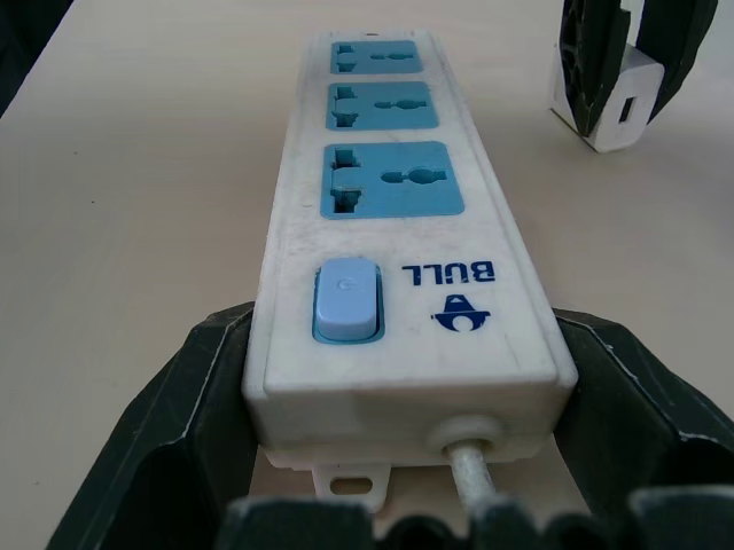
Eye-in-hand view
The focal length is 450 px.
The real-world distance between the surface at <358, 56> and the long white power strip seen at <396, 229> is approximately 97 millimetres.
The Euclidean distance from the surface at <664, 86> to the surface at <626, 154> measures 33 millimetres.
Looking through the camera, the long white power strip seen at <396, 229> is about 93 millimetres away.
Comparing how far the surface at <328, 157> and the surface at <664, 86> are from the camera, the farther is the surface at <664, 86>.
In camera coordinates, the surface at <626, 154> has a depth of 203 millimetres.
